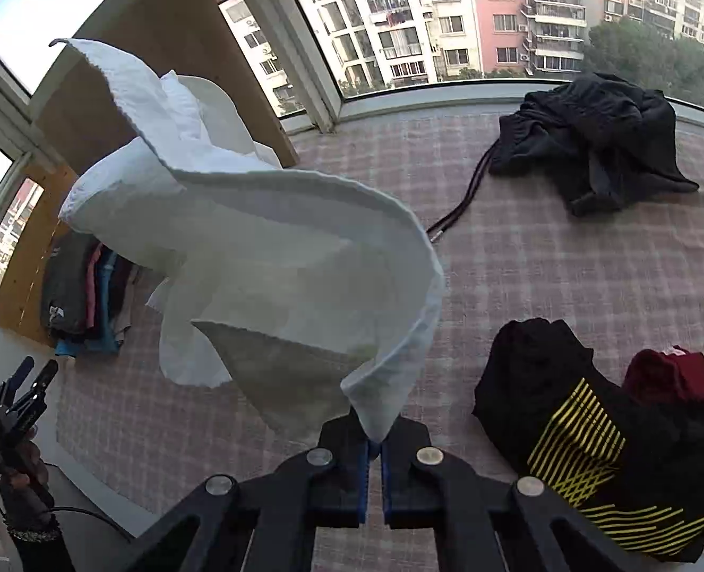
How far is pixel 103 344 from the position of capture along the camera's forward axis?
0.481m

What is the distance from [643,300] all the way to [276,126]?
0.540 meters

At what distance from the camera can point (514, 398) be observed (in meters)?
0.238

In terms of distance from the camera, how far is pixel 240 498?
6.3 cm

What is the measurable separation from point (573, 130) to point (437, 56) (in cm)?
24.6

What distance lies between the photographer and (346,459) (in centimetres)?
7.8

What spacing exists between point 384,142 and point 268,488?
19.82 inches

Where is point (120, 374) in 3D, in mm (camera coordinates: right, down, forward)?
(-446, 157, 493)

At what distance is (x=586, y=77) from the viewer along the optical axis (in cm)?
33.0

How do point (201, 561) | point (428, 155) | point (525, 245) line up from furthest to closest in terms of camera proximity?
point (428, 155) > point (525, 245) > point (201, 561)

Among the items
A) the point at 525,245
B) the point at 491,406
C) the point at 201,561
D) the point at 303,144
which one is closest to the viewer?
the point at 201,561

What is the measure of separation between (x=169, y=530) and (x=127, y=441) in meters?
0.564

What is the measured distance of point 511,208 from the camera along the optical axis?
1.176ft

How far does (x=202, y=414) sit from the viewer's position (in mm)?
388

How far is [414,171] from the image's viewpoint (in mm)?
432

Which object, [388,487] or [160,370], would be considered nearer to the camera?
[388,487]

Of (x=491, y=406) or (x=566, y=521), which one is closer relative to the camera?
(x=566, y=521)

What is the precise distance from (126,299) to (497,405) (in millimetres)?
642

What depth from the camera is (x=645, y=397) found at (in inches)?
7.41

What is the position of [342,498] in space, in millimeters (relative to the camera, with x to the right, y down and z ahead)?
(-3, 49, 65)

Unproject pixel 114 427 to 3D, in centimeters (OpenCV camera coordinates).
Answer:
(-45.2, 25.2, 44.9)

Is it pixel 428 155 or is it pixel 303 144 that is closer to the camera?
pixel 428 155

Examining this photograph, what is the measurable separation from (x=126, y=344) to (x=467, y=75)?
777mm
